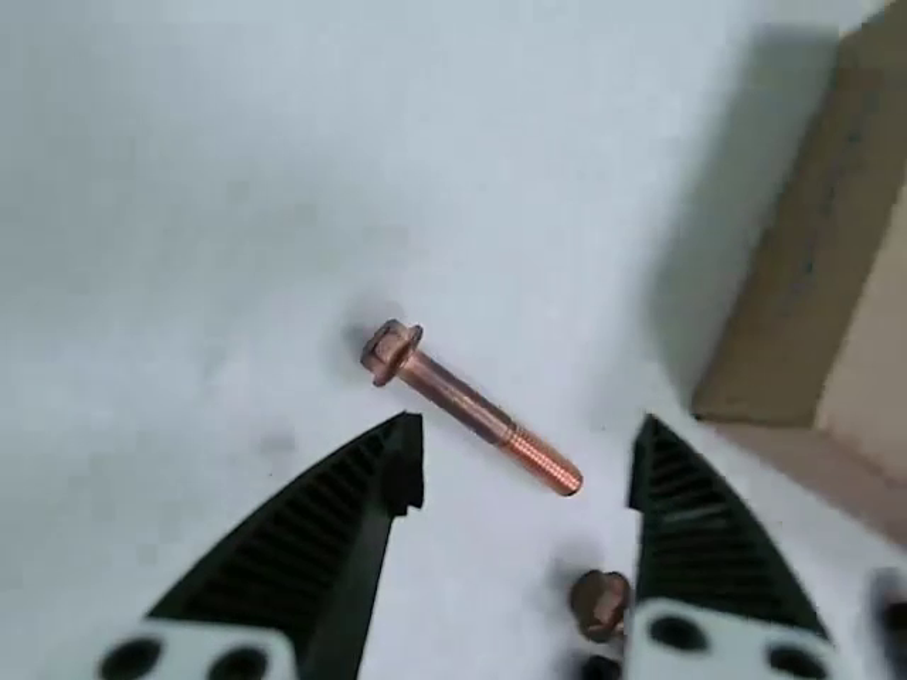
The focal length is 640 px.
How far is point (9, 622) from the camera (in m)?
0.162
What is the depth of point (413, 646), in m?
0.182
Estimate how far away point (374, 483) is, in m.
0.110
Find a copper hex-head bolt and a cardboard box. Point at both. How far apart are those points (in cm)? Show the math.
Copper hex-head bolt: at (600, 595), depth ≈ 18.0 cm
Cardboard box: at (804, 383), depth ≈ 16.0 cm
Gap across the image ≈ 7.7 cm
Depth gap = 18.0 - 16.0 = 2.0 cm
Straight-line distance = √(gap across the image² + depth gap²) = √(7.7² + 2.0²) = 8.0 cm
